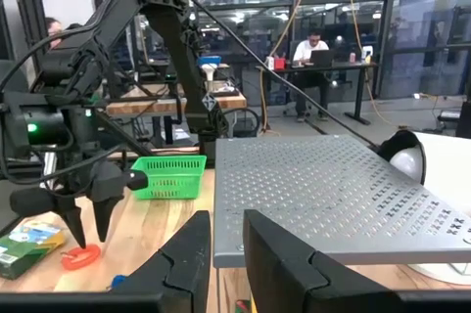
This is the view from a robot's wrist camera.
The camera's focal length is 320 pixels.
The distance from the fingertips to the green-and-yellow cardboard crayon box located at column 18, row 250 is 44.1 centimeters.
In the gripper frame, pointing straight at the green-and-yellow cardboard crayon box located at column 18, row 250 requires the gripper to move down.
